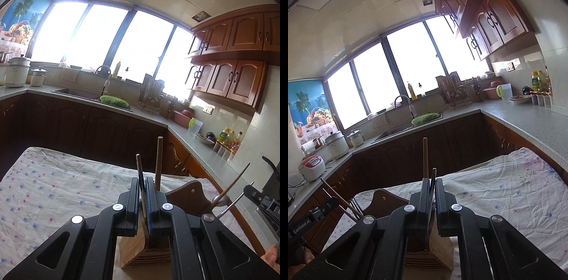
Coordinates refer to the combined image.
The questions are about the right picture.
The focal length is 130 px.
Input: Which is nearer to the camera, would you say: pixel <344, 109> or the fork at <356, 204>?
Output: The fork at <356, 204>.
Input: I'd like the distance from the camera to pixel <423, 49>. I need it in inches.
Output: 65.4 in.
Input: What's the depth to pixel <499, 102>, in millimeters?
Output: 1068 mm.
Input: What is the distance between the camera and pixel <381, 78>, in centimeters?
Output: 182.8 cm.
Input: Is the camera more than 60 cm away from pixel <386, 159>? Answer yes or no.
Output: Yes.
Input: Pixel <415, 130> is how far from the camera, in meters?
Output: 1.242 m.
